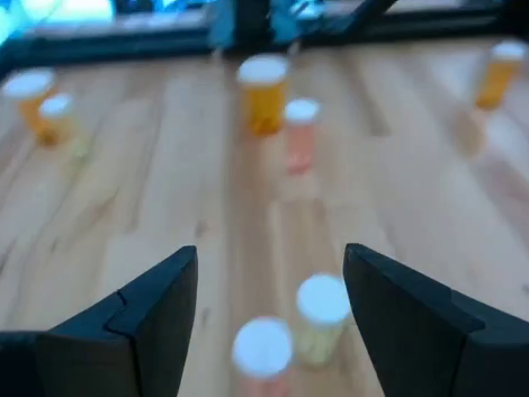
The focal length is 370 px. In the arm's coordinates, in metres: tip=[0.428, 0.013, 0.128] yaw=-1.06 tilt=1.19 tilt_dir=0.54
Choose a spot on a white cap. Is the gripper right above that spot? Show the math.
White cap: at (263, 339)
Going straight down, the gripper lands at: (272, 367)
Error right in the picture ≈ -0.002 m
Error up in the picture ≈ 0.013 m
Picture right, in the arm's axes = (cos(yaw), sin(yaw)) = (cos(-1.06), sin(-1.06)) = (0.489, -0.872)
Picture up, in the arm's axes = (-sin(yaw), cos(yaw)) = (0.872, 0.489)
Move = error right × picture right + error up × picture up = -0.002 × (0.489, -0.872) + 0.013 × (0.872, 0.489) = (0.010, 0.008) m
Target = tip + move = (0.428, 0.013) + (0.010, 0.008) = (0.438, 0.021) m
Distance to move = √(0.010² + 0.008²) = 0.013 m
Lined up (within 0.02 m)? 0.013 < 0.02, so yes
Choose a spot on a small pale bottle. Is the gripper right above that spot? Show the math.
Small pale bottle: at (324, 306)
Going straight down, the gripper lands at: (272, 367)
Error right in the picture ≈ 0.028 m
Error up in the picture ≈ 0.028 m
Picture right, in the arm's axes = (cos(yaw), sin(yaw)) = (cos(-1.06), sin(-1.06)) = (0.489, -0.872)
Picture up, in the arm's axes = (-sin(yaw), cos(yaw)) = (0.872, 0.489)
Move = error right × picture right + error up × picture up = 0.028 × (0.489, -0.872) + 0.028 × (0.872, 0.489) = (0.038, -0.011) m
Target = tip + move = (0.428, 0.013) + (0.038, -0.011) = (0.466, 0.002) m
Distance to move = √(0.038² + (-0.011)²) = 0.040 m
Lined up (within 0.02 m)? 0.040 ≥ 0.02, so no
